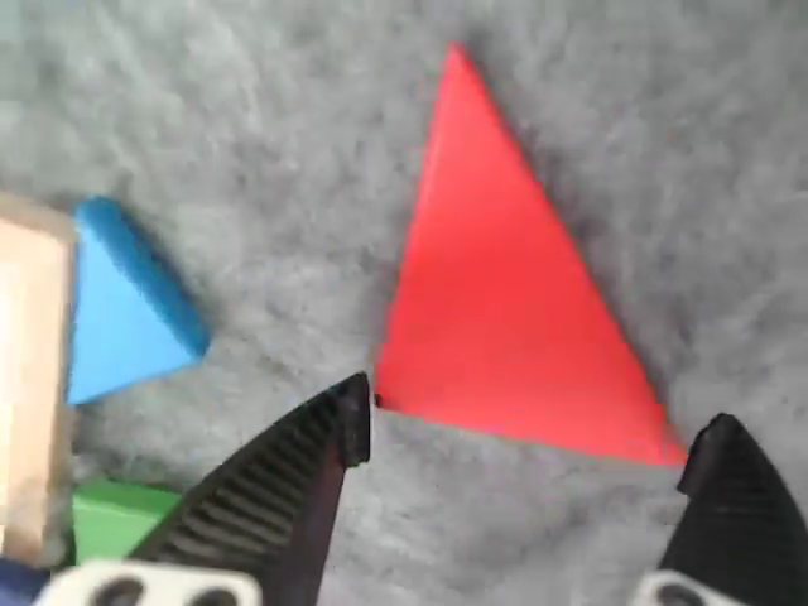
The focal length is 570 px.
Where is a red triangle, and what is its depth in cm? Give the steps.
Location: (511, 291)
Edge pixels: (377, 361), (575, 250)
Span in pixels = sqrt((575 - 377)^2 + (361 - 250)^2) = 227 px
Physical span: about 4.2 cm
Distance from the camera = focal length * physical span / span in pixels = 570 * 4.2 / 227 = 10.5 cm
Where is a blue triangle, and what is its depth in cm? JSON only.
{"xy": [120, 304], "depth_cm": 10.5}
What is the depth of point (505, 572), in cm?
14.5
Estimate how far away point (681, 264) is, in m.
0.103
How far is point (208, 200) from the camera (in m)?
0.102
